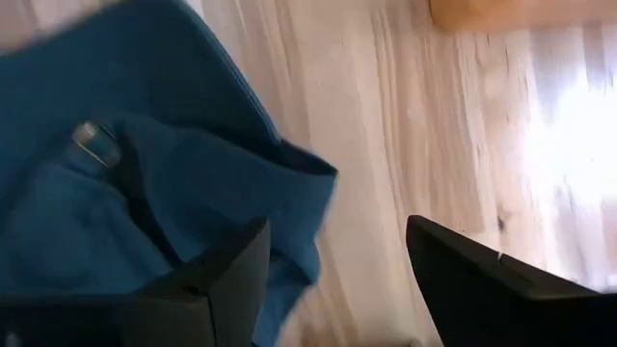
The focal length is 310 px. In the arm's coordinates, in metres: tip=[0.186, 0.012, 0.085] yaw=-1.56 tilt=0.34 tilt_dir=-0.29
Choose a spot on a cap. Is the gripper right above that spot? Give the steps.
Cap: at (126, 164)
Going straight down, the gripper lands at: (314, 196)
Error right in the image: about -0.109 m
Error up in the image: about 0.022 m
Image right, in the arm's axes = (cos(yaw), sin(yaw)) = (cos(-1.56), sin(-1.56)) = (0.011, -1.000)
Image up, in the arm's axes = (-sin(yaw), cos(yaw)) = (1.000, 0.011)
Move = error right * image right + error up * image up = -0.109 * (0.011, -1.000) + 0.022 * (1.000, 0.011) = (0.021, 0.109) m
New position = tip + move = (0.186, 0.012) + (0.021, 0.109) = (0.207, 0.121) m
Length of the move = sqrt(0.021^2 + 0.109^2) = 0.111 m
Lined up (within 0.02 m)? 0.111 >= 0.02, so no
